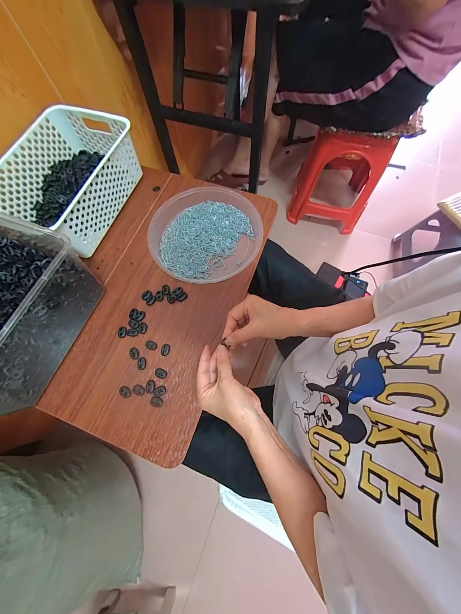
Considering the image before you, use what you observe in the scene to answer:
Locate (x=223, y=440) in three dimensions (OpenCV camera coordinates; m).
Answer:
(-0.012, 0.244, 0.397)

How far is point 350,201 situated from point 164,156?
3.276 feet

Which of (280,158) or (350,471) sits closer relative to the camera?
(350,471)

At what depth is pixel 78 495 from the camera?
1.601ft

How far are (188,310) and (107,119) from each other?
455 millimetres

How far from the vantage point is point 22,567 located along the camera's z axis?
366mm

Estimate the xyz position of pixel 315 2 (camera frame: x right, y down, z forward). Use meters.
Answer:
(0.205, -0.733, 0.525)

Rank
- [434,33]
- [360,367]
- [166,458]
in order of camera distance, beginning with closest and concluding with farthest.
[360,367] < [166,458] < [434,33]

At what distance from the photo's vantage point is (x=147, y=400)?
37.9 centimetres

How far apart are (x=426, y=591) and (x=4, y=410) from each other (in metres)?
0.504

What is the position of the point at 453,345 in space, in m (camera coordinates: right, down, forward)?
(0.183, 0.032, 0.179)

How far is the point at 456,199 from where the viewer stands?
2.495 feet

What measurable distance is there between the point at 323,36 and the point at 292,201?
506mm

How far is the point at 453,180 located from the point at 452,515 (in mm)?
1786

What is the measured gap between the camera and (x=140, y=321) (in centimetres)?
42.6

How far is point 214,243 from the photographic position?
473 millimetres

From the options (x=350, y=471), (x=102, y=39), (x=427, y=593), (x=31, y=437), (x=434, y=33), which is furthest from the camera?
(x=31, y=437)

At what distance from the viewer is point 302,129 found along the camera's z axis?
50.38 inches

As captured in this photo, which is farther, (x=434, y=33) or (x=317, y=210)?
(x=317, y=210)

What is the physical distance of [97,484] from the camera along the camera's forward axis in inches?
21.76

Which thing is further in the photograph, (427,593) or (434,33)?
(434,33)

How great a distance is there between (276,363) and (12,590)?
0.601 metres

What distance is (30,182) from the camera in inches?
19.01
